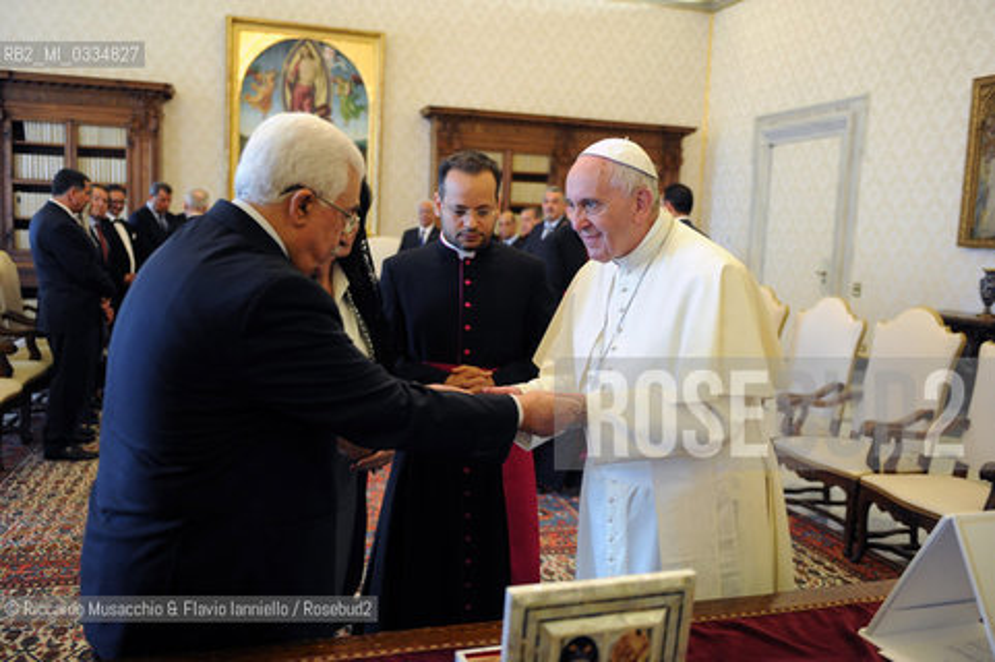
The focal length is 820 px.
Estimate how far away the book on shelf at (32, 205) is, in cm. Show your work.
Endpoints: (14, 196), (50, 196)
Physical size: about 36.5 cm
Size in pixels = 50 - 14 = 36 px
Distance = focal length * physical size / size in pixels = 820 * 36.5 / 36 = 831.4 cm
